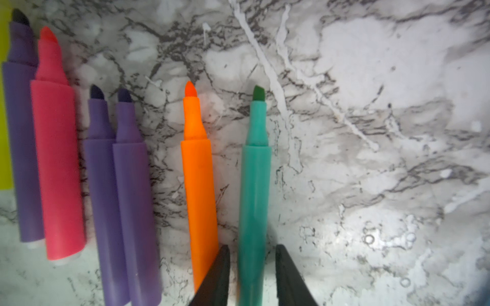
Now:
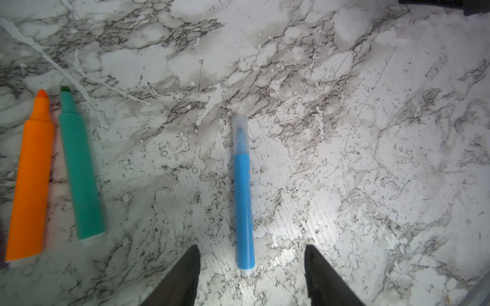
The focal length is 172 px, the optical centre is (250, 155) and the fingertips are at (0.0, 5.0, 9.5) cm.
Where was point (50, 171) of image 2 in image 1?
[216, 208]
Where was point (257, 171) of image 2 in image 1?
out of view
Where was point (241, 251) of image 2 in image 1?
out of view
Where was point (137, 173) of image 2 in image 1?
[319, 253]
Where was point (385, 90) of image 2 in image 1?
out of view
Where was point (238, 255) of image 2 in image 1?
out of view
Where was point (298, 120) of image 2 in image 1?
out of view
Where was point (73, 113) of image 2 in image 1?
[263, 145]
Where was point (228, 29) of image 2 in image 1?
out of view
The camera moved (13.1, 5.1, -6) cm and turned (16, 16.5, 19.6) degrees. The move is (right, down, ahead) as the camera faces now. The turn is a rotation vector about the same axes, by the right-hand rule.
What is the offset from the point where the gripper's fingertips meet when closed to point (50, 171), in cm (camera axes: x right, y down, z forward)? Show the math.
Same point in image 1: (216, 208)
Lens distortion: small
With the camera's turn undone = (216, 208) rotated by (-16, -16.5, -19.6) degrees = (186, 296)
Parallax in x = 186 − 50 = 136 px
Pixels from centre = 186 − 250 = -64 px
Depth = (focal length × move right − pixels from centre × move ahead) / parallax = (172 × 13.1 − (-64) × (-6)) / 136 = (2253.2 − 384) / 136 = 1869.2 / 136 = 13.7 cm
Right of the camera = (x − centre x) × depth / focal length = (50 − 250) × 13.7 / 172 = -15.9 cm
Down from the camera = (y − centre y) × depth / focal length = (171 − 155) × 13.7 / 172 = 1.3 cm
Offset = (right, down, depth) − fingertips = (-15.9, 1.3, 13.7) − (0.0, 5.0, 9.5) = (-15.9, -3.7, 4.2) cm
Would closing now pinch that exact spot? no
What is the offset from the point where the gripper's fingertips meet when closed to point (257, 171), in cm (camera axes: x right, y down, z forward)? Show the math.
Same point in image 1: out of view, so can't triangulate
Depth ≈ 17.1 cm
Right of the camera = (x − centre x) × depth / focal length = (257 − 250) × 17.1 / 172 = 0.7 cm
Down from the camera = (y − centre y) × depth / focal length = (171 − 155) × 17.1 / 172 = 1.6 cm
Offset = (right, down, depth) − fingertips = (0.7, 1.6, 17.1) − (0.0, 5.0, 9.5) = (0.7, -3.4, 7.6) cm
Would closing now pinch that exact spot? no
